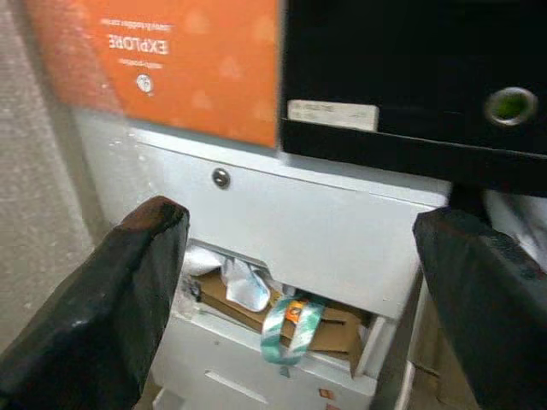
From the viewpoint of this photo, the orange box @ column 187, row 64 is 30 cm away.
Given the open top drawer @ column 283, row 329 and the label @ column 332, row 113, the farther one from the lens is the open top drawer.
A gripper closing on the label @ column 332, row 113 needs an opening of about 2 cm.
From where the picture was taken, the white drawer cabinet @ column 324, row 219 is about 34 cm away.
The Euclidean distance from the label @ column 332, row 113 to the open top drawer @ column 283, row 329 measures 29 cm.
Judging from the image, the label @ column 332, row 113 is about 7 cm long.
